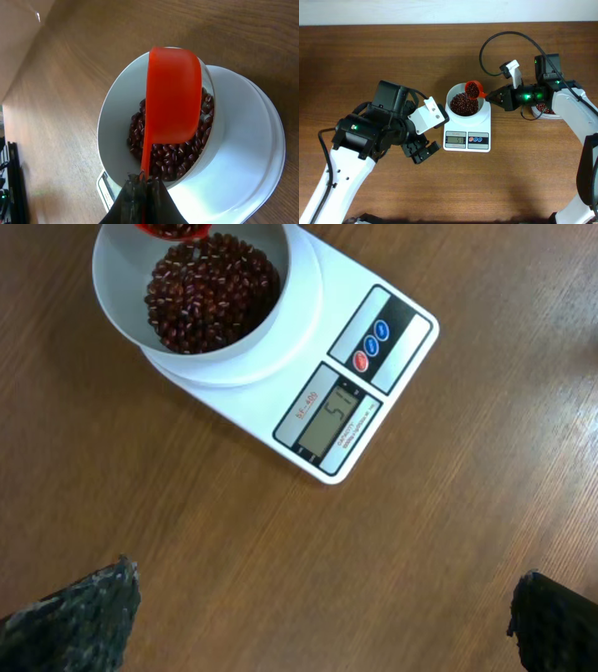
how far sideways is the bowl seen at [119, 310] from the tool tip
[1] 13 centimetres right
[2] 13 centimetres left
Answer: 2
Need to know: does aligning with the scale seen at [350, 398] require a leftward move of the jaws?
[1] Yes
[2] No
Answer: 2
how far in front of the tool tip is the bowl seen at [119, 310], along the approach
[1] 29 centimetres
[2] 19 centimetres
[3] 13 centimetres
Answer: 2
